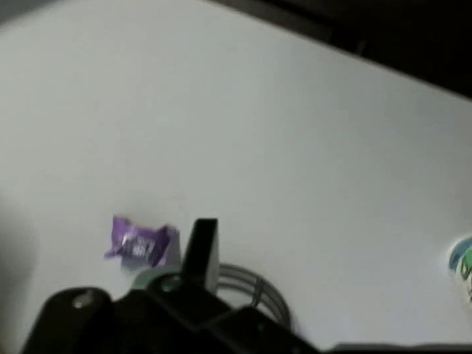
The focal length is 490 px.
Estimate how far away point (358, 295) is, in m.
0.53
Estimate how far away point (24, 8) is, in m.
0.43
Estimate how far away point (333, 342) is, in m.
0.55
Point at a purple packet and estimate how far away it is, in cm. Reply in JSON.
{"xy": [139, 242], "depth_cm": 47.5}
